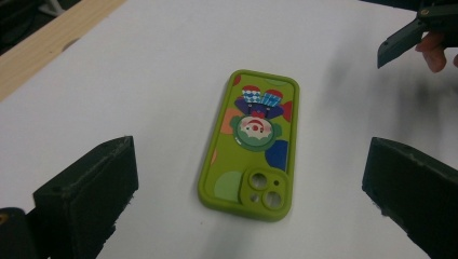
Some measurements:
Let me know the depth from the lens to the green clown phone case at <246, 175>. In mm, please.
192

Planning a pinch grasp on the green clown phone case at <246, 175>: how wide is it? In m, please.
0.07

